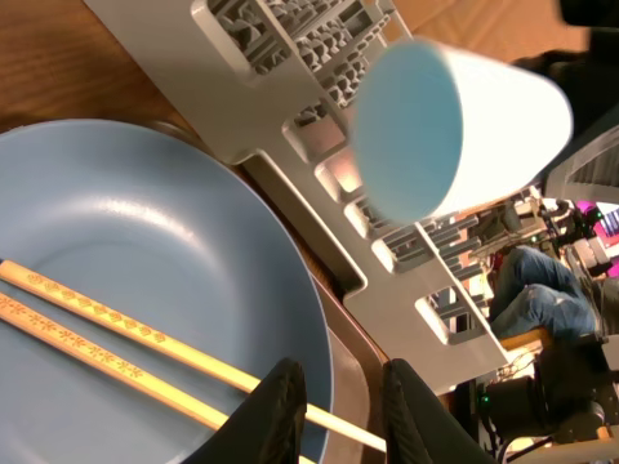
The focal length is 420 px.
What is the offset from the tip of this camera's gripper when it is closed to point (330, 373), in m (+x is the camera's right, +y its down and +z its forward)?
(0.007, 0.050, 0.152)

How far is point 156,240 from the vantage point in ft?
0.815

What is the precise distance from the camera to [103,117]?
265mm

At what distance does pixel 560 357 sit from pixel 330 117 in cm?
34.8

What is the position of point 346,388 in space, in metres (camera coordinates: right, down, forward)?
(0.030, 0.125, 0.332)

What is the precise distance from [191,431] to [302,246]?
18.6 centimetres

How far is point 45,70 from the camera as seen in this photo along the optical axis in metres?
0.248

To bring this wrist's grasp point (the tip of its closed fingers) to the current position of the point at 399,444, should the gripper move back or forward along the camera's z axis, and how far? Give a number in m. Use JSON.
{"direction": "back", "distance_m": 0.020}

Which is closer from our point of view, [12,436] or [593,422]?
[12,436]

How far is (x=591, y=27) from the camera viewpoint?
21.4 centimetres

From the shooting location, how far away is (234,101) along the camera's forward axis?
303 mm

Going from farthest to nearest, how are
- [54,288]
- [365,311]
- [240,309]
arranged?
[365,311]
[240,309]
[54,288]

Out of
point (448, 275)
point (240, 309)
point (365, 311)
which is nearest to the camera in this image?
point (240, 309)

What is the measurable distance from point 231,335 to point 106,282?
7.9cm

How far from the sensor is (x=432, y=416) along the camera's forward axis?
2.58 inches

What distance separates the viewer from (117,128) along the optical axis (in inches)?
7.96

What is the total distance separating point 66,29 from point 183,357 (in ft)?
0.722

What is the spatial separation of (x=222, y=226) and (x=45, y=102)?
0.380 ft

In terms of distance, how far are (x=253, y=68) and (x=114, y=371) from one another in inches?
8.37

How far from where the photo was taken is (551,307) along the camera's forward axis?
4.878 feet

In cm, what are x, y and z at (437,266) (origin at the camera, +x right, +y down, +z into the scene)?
(10.5, 2.8, 33.7)

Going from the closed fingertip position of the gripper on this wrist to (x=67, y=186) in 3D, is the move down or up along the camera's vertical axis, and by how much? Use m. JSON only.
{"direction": "up", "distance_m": 0.055}

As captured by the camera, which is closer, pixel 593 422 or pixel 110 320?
pixel 110 320

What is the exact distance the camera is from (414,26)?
2.438ft

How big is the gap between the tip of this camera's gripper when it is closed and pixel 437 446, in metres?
0.039

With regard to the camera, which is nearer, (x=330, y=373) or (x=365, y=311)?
(x=330, y=373)

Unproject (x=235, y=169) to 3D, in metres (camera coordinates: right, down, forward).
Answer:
(-0.058, -0.050, 0.340)
